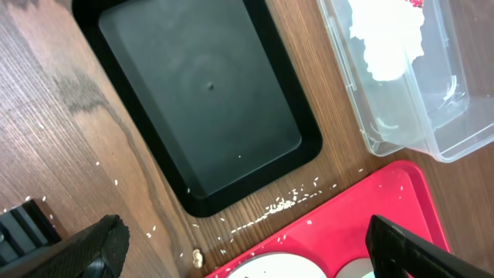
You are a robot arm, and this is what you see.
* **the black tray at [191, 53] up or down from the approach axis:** Up.
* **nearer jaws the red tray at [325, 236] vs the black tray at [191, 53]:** The black tray.
